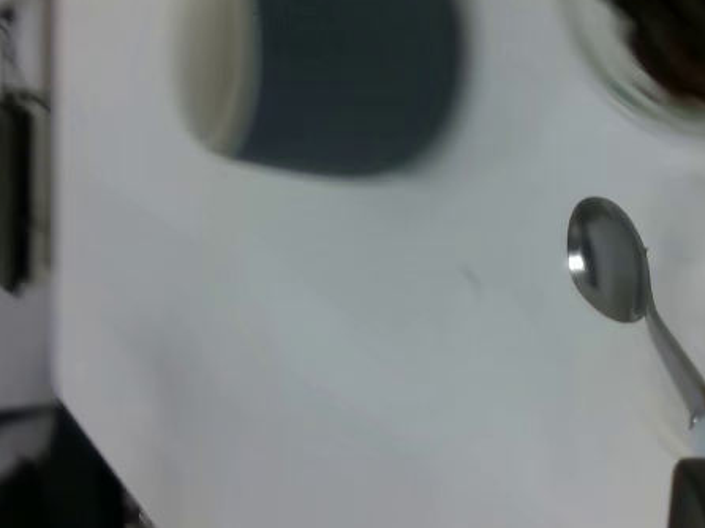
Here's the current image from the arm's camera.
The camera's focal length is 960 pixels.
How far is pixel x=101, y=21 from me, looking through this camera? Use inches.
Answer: It's 31.1 inches away.
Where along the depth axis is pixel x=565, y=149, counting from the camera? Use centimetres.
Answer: 31.9 centimetres from the camera.
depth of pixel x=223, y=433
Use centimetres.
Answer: Depth: 59.7 centimetres.
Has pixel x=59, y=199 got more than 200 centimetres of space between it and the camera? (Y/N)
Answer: N
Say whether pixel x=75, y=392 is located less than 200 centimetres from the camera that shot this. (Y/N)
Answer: Y
